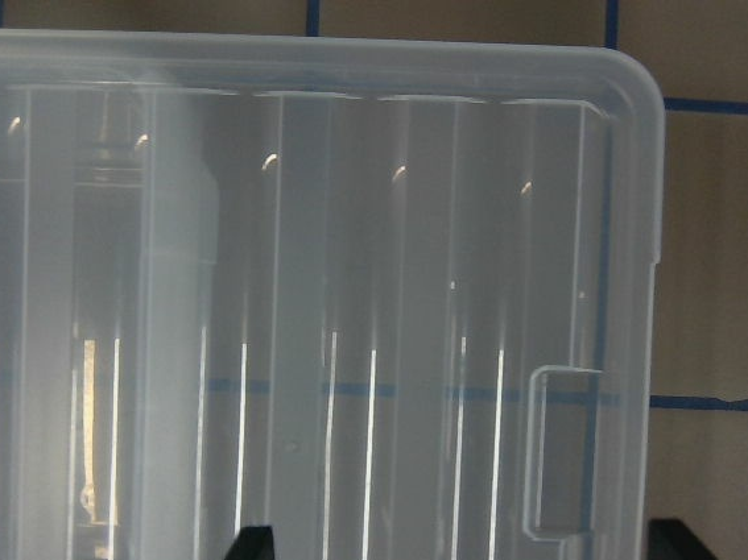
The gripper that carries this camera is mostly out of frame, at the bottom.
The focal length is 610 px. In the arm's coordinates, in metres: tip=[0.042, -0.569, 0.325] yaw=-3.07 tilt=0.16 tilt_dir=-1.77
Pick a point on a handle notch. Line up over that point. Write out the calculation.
Handle notch: at (561, 455)
Where the gripper would land: (412, 406)
Gap right in the image ~ 0.119 m
Gap up in the image ~ -0.043 m
Image right, in the arm's axes = (cos(yaw), sin(yaw)) = (cos(-3.07), sin(-3.07)) = (-0.997, -0.072)
Image up, in the arm's axes = (-sin(yaw), cos(yaw)) = (0.072, -0.997)
Move = gap right * image right + gap up * image up = 0.119 * (-0.997, -0.072) + (-0.043) * (0.072, -0.997) = (-0.122, 0.034) m
Target = tip + move = (0.042, -0.569) + (-0.122, 0.034) = (-0.080, -0.535) m
Length of the move = sqrt((-0.122)**2 + 0.034**2) = 0.127 m
Lined up already (within 0.02 m)? 0.127 >= 0.02, so no
